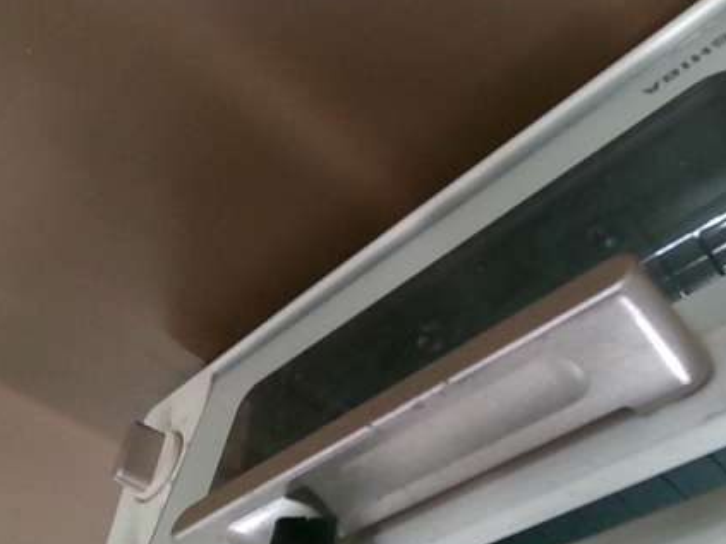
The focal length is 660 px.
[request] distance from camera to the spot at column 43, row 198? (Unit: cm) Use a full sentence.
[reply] In camera coordinates, the spot at column 43, row 198 has a depth of 31 centimetres.
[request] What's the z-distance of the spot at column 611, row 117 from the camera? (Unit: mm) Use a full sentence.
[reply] From the lens, the spot at column 611, row 117 is about 237 millimetres away.
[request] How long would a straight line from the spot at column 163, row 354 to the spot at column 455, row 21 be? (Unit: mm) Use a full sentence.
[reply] The distance separating the spot at column 163, row 354 and the spot at column 455, row 21 is roughly 240 millimetres.
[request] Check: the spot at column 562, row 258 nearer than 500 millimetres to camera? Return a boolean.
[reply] true
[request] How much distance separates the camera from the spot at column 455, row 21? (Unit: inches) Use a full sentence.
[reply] The depth of the spot at column 455, row 21 is 10 inches.
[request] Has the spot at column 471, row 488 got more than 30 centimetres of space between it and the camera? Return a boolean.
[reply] false
